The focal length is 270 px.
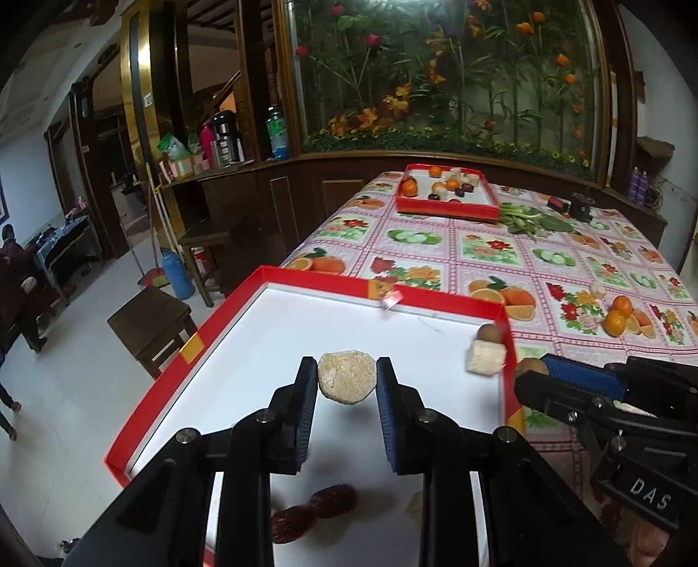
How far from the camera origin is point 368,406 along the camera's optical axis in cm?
17.6

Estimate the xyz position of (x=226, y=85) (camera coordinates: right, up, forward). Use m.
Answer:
(-0.792, 1.385, 1.244)

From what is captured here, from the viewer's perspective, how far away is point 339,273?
0.321 meters

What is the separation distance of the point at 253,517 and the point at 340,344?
18.6 centimetres

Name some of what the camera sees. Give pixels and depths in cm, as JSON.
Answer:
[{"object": "round brown fruit", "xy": [490, 333], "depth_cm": 19.4}]

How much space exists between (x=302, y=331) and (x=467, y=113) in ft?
4.464

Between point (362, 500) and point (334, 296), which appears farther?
point (334, 296)

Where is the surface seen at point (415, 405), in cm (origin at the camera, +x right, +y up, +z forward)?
(2.3, -3.7, 8.2)

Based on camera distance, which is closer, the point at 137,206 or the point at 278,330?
the point at 278,330

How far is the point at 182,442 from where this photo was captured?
59 mm

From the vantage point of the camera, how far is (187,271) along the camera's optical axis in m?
1.555

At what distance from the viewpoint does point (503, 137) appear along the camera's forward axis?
39.94 inches

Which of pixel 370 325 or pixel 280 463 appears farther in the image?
pixel 370 325

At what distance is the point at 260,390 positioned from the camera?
0.191 m

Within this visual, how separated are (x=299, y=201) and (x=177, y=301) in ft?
2.974

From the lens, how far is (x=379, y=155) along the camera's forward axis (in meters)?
1.163

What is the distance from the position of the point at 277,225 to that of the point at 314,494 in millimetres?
1479

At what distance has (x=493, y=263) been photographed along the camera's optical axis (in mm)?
325
